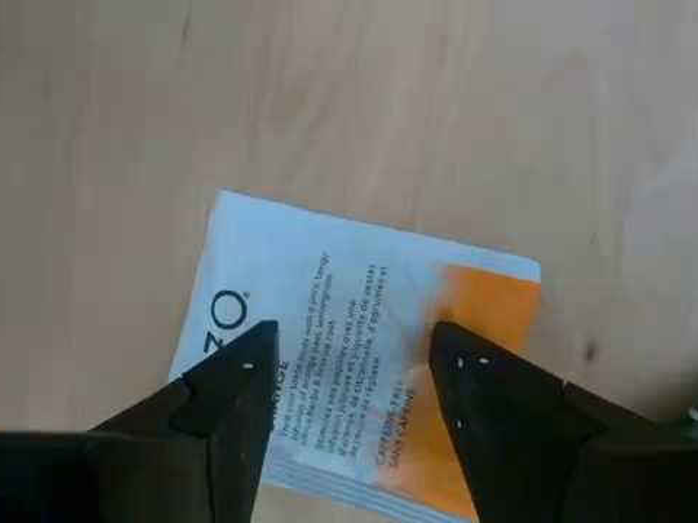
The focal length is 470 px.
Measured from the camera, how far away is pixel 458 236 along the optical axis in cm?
10.1

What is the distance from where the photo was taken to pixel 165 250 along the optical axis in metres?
0.109

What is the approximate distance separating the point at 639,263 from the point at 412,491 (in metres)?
0.067

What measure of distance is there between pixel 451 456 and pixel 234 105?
92mm

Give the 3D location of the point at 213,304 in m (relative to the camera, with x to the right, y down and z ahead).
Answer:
(-0.032, 0.010, 0.108)

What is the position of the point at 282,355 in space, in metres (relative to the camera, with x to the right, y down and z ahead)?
(-0.015, 0.021, 0.106)

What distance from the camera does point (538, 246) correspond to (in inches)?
3.92

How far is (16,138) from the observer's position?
0.113m

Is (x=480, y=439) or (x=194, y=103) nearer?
(x=480, y=439)

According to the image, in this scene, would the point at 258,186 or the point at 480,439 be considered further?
the point at 258,186

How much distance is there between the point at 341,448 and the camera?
104 millimetres

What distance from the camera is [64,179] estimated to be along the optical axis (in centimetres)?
11.2

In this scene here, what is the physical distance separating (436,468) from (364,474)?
0.052ft

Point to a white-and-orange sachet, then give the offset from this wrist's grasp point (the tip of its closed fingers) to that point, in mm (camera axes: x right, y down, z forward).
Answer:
[354, 374], offset (0, 5, -6)

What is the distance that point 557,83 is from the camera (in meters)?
0.099

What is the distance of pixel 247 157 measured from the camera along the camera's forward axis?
107mm

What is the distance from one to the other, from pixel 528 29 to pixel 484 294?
2.17 inches
